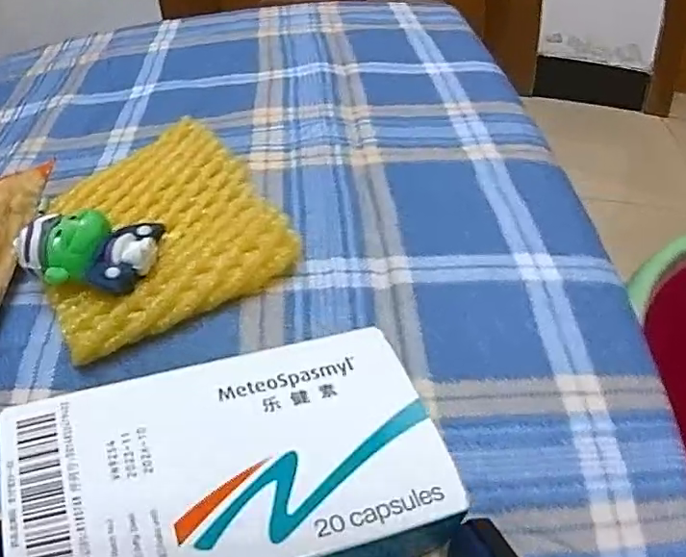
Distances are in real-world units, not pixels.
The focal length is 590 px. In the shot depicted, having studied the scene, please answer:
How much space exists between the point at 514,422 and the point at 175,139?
0.149 metres

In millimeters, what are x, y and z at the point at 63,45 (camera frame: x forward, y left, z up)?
(365, 189, 174)

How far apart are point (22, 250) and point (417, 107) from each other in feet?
0.580

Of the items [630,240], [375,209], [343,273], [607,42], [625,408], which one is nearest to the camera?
[625,408]

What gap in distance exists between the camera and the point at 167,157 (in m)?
0.200

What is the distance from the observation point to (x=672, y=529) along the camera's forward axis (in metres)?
0.118

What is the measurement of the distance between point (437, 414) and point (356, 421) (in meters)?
0.036

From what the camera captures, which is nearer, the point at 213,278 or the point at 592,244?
the point at 213,278

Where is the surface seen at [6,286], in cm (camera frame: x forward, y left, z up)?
(17.3, 11.0, 0.0)

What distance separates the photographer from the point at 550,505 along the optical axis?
12.4cm

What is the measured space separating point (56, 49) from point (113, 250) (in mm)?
290

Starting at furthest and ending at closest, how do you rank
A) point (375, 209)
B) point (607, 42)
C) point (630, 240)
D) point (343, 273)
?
point (607, 42) > point (630, 240) > point (375, 209) > point (343, 273)

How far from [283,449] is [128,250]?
0.264ft

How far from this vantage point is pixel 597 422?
0.141 m

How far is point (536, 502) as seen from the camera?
125mm

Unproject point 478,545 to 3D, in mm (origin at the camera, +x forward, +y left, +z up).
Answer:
(99, -27, -48)

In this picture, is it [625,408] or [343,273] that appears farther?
[343,273]

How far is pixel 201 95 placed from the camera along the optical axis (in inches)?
10.88

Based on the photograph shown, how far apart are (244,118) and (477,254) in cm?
12.6

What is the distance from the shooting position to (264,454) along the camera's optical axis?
107 millimetres

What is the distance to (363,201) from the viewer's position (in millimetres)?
206

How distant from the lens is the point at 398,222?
19.7 centimetres

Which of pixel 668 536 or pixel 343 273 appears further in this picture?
pixel 343 273
